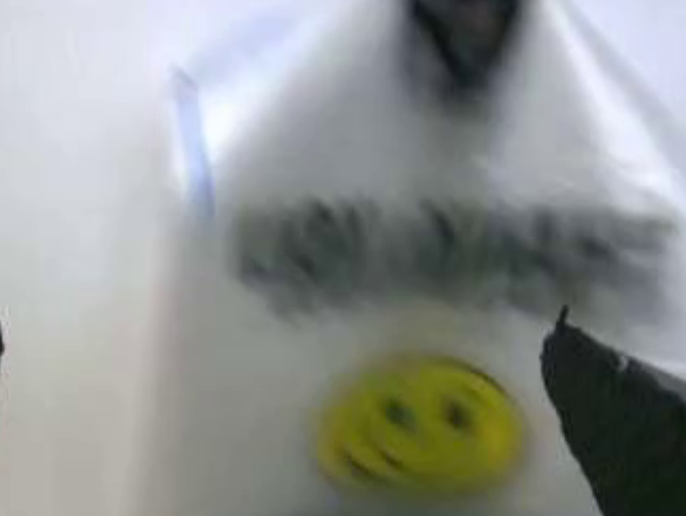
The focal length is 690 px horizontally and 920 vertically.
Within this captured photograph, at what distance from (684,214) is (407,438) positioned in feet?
0.556

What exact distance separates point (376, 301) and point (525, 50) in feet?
0.411

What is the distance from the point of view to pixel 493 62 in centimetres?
39.1

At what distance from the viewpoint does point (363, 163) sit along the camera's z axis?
1.274 ft

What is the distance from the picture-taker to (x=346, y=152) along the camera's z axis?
381 mm

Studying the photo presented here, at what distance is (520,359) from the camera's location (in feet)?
1.375

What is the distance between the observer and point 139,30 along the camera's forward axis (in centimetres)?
36.4

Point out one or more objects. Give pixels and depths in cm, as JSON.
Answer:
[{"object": "matching bag", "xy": [429, 465], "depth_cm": 42.4}]

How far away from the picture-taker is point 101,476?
40.6cm

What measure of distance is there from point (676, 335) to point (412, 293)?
14.1 cm

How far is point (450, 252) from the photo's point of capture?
0.408m

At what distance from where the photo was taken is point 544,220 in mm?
407

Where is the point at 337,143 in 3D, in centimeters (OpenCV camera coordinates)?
(-0.4, -4.4, 37.7)

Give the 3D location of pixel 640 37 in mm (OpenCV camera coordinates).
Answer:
(171, -96, 459)

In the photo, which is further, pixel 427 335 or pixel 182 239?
pixel 427 335

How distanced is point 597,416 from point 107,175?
0.310m
